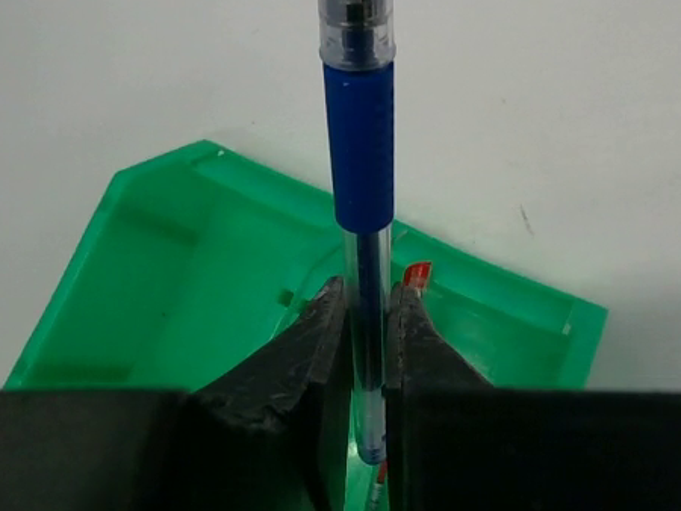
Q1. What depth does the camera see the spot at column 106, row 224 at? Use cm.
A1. It's roughly 30.0 centimetres from the lens.

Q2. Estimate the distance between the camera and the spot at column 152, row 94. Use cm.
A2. It's roughly 40.7 centimetres from the lens.

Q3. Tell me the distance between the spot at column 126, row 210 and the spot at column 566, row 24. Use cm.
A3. About 25.4 centimetres, straight-line.

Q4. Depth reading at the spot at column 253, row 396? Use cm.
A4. Its depth is about 7.9 centimetres.

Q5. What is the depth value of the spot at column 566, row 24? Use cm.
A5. It's about 31.3 centimetres away.

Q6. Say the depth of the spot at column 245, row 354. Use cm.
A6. Looks like 34.7 centimetres.

